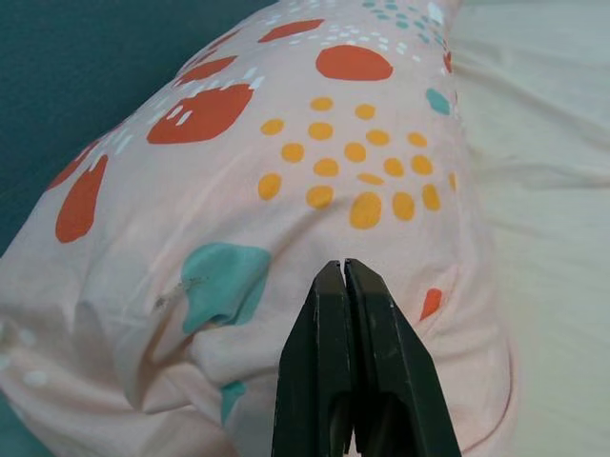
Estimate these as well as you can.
How far into the scene is the surface at x=226, y=376, counting from the camera? (Unit: centimeters) A rough figure will do. Reply in plain English.
From the viewpoint of this photo, the surface at x=226, y=376 is 15 centimeters away.

whether the surface at x=230, y=201 is farther from the viewer than the surface at x=498, y=37
no

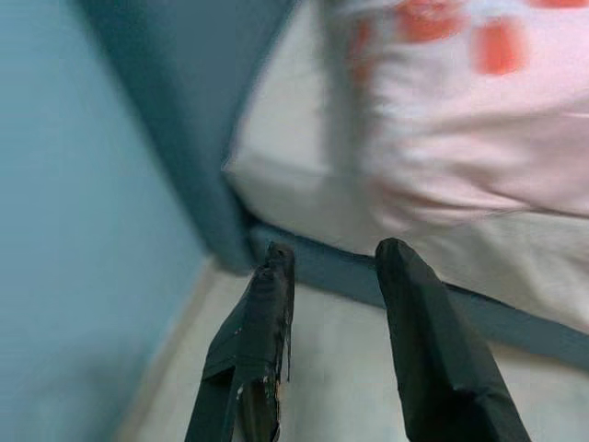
How far into the scene is the surface at x=497, y=374, counting from the camera? (Unit: centimeters) A rough figure will do. Reply in plain English.
From the viewpoint of this photo, the surface at x=497, y=374 is 6 centimeters away.

whether the surface at x=575, y=39 is farther from the viewer than the surface at x=261, y=75
no

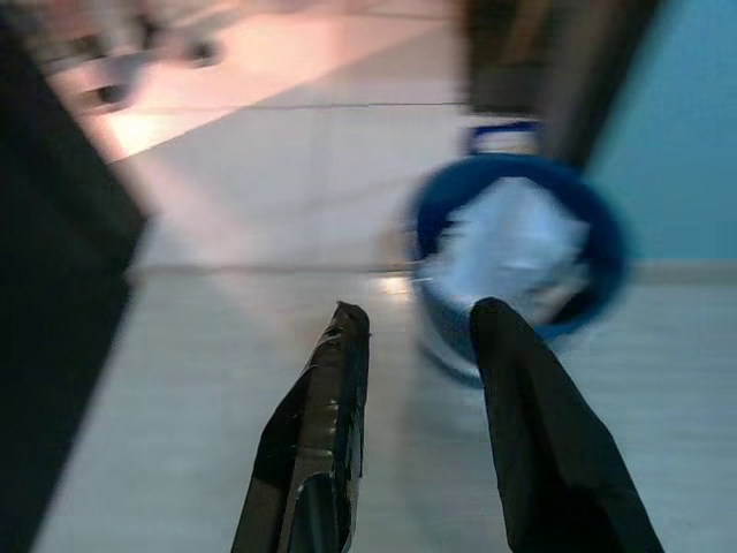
How far into the scene is the surface at x=229, y=333, counting from the camera? (Unit: centimeters) A rough figure will do. Reply in plain English.
From the viewpoint of this photo, the surface at x=229, y=333 is 84 centimeters away.

whether the surface at x=222, y=339 is farther from the viewer than the surface at x=599, y=158
yes

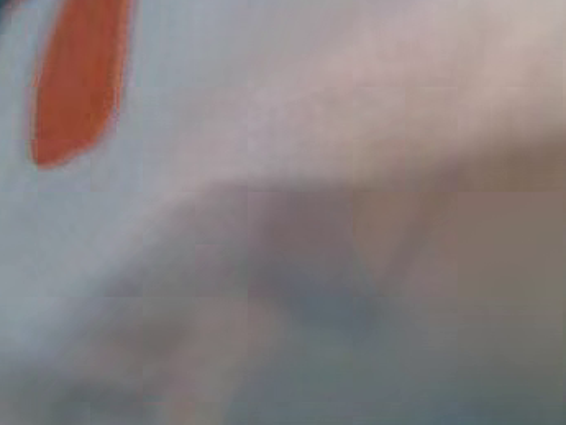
How far into the scene is the surface at x=519, y=397, counting from the camera? (Unit: centimeters) A rough figure will do. Reply in plain English.
From the viewpoint of this photo, the surface at x=519, y=397 is 6 centimeters away.

